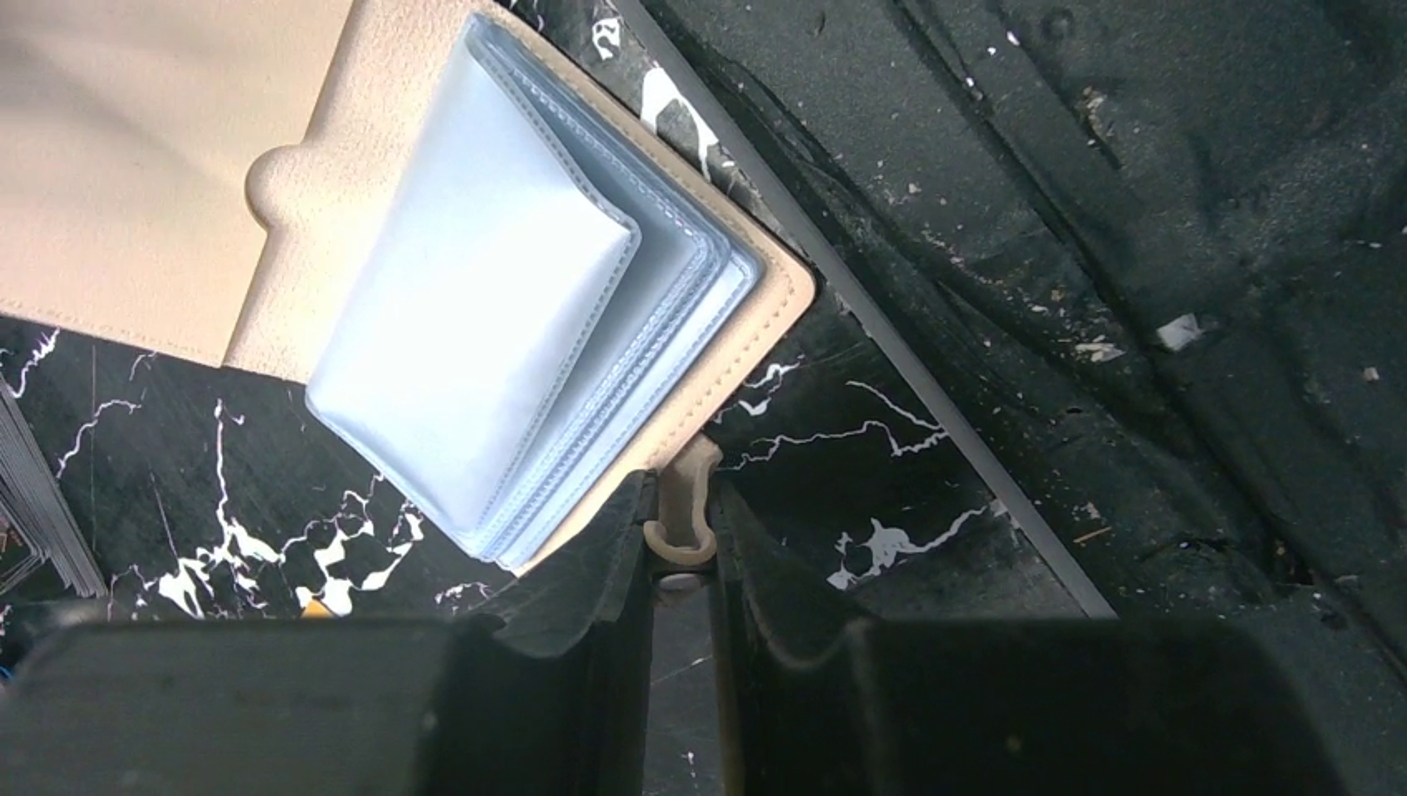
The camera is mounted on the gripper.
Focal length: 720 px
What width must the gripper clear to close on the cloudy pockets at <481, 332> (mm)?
approximately 65 mm

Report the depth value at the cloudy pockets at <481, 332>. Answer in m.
approximately 0.138 m

